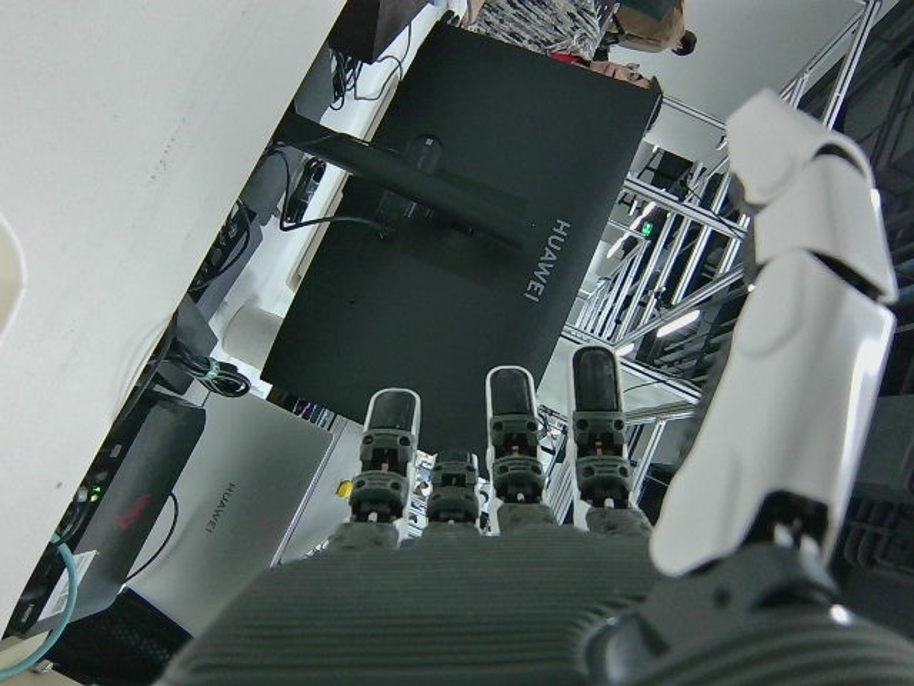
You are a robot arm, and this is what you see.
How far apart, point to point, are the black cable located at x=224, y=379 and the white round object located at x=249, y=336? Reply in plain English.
The black cable located at x=224, y=379 and the white round object located at x=249, y=336 sit about 0.183 m from each other.

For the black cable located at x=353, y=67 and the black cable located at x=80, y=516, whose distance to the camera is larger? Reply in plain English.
Of the black cable located at x=353, y=67 and the black cable located at x=80, y=516, the camera is farther from the black cable located at x=353, y=67.

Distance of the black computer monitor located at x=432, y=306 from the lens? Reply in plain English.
Along the camera's viewing axis, the black computer monitor located at x=432, y=306 is 0.786 m out.

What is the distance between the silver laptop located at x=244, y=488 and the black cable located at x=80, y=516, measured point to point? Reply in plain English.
From the silver laptop located at x=244, y=488 to the black cable located at x=80, y=516 it is 0.263 m.

